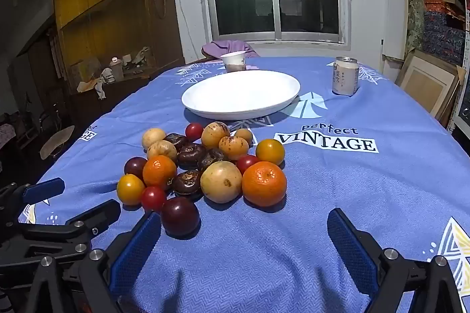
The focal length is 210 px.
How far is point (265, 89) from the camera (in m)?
0.481
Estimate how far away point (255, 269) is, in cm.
15.3
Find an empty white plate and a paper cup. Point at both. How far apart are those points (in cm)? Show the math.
Empty white plate: pixel (241, 94), depth ≈ 47.6 cm
Paper cup: pixel (233, 61), depth ≈ 53.5 cm
Offset in the image plane ≈ 11.8 cm
Depth offset = 53.5 - 47.6 = 5.9 cm
Straight-line distance = √(offset in the image plane² + depth offset²) = √(11.8² + 5.9²) = 13.2 cm
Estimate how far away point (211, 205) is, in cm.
22.6
